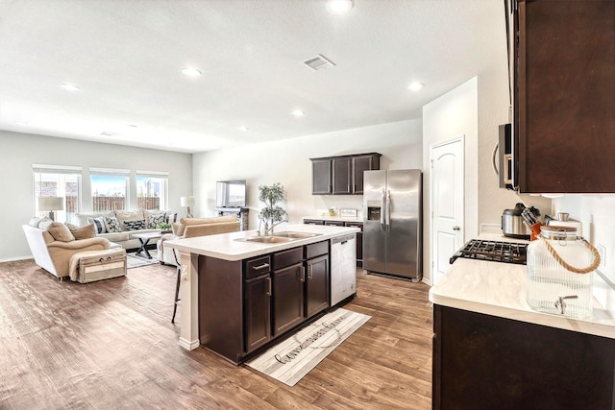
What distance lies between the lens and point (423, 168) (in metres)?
4.55

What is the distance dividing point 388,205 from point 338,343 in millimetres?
2617

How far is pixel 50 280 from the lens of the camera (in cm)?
468

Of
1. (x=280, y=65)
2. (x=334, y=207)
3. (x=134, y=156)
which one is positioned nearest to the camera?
(x=280, y=65)

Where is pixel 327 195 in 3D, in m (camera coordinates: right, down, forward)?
(0.43, -0.21, 6.29)

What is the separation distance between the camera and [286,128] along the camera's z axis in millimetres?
5883

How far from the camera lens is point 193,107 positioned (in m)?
4.41

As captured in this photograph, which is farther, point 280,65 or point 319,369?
point 280,65

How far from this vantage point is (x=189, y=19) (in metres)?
2.20

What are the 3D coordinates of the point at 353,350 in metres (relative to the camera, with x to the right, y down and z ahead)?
(0.40, 1.28, 2.53)

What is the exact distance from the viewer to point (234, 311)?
2305 mm

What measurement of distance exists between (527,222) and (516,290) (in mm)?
1493

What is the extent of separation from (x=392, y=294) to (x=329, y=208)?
2.72 m

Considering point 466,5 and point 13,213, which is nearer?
point 466,5

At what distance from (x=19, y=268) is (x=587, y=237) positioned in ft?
26.5

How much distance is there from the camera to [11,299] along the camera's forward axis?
385cm

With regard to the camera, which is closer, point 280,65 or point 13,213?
point 280,65

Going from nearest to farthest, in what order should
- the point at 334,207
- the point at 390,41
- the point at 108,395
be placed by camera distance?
the point at 108,395
the point at 390,41
the point at 334,207

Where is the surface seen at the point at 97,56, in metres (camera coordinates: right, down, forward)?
(-2.02, -1.43, 2.77)

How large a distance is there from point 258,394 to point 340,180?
430cm

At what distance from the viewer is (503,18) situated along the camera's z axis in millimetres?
2209

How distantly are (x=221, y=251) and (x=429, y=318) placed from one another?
2361 mm

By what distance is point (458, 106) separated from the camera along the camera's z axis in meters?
3.61
